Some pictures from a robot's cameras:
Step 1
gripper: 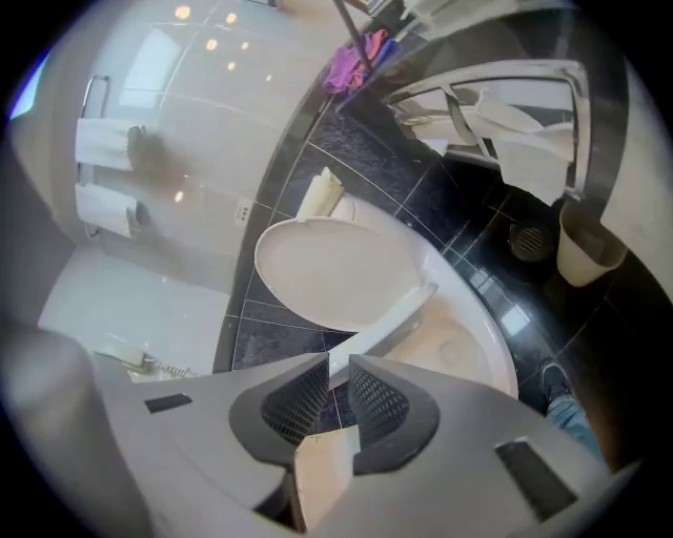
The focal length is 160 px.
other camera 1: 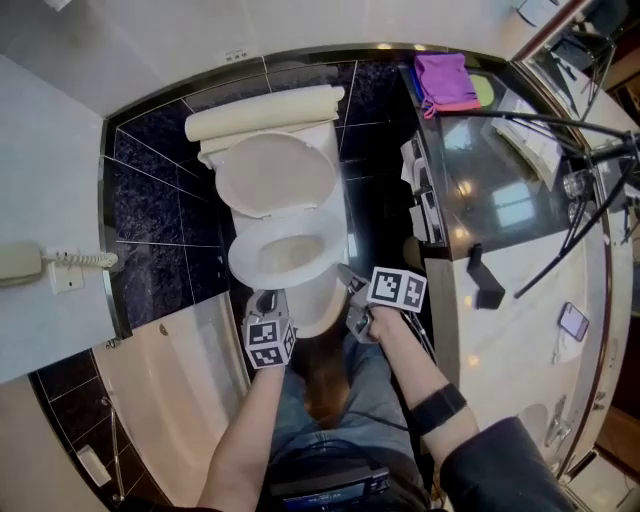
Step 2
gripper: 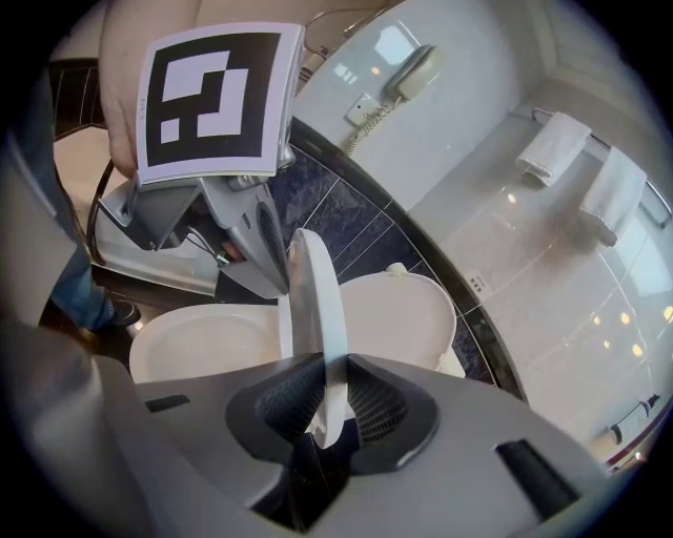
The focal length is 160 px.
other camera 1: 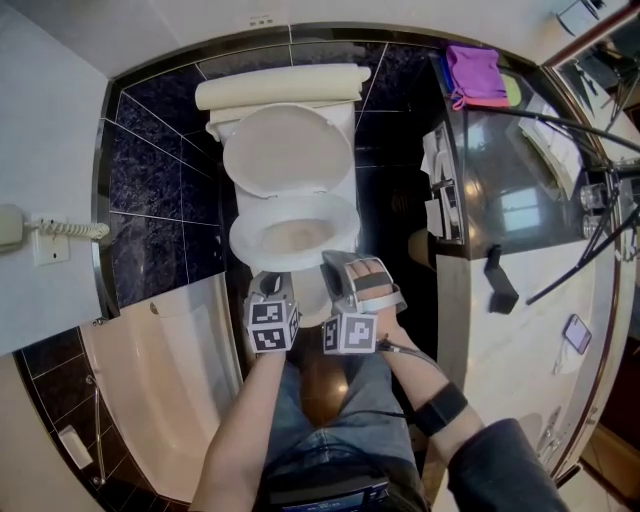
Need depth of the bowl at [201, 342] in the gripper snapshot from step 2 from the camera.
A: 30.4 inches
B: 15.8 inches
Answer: B
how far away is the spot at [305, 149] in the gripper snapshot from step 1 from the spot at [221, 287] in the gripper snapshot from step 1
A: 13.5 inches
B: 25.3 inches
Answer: B
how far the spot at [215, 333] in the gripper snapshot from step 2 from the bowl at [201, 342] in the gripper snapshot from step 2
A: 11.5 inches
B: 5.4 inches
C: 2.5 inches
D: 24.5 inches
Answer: C
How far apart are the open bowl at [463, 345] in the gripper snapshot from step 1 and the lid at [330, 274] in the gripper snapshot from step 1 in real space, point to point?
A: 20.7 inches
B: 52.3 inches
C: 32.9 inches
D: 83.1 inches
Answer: A
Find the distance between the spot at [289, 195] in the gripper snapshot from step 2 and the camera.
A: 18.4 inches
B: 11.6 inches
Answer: A
